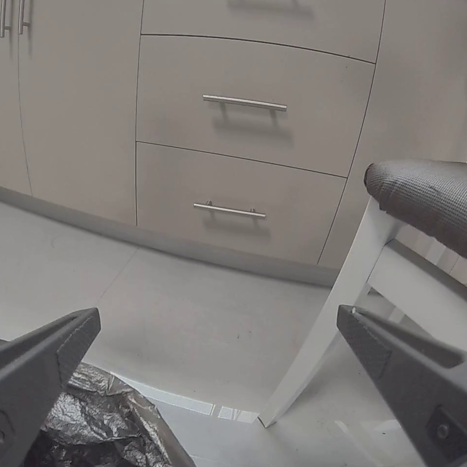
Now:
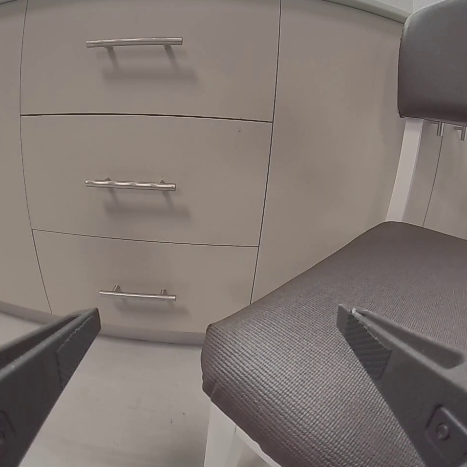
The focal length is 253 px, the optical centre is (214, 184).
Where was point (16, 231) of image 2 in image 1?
[118, 143]
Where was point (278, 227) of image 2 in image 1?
[367, 162]
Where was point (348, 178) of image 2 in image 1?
[433, 127]
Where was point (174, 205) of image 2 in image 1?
[278, 126]
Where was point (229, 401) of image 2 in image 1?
[403, 201]
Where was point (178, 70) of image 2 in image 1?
[297, 7]
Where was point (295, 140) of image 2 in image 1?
[393, 84]
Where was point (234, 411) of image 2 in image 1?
[407, 209]
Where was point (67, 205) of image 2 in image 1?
[177, 119]
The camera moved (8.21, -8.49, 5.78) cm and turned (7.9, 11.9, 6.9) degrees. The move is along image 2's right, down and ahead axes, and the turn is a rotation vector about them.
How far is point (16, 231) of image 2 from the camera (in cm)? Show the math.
Same point in image 1: (118, 143)
Lens distortion: too large to triangulate
Estimated depth ≈ 43.8 cm
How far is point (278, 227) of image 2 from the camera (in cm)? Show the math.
Same point in image 1: (367, 162)
Lens distortion: too large to triangulate
Estimated depth ≈ 44.9 cm
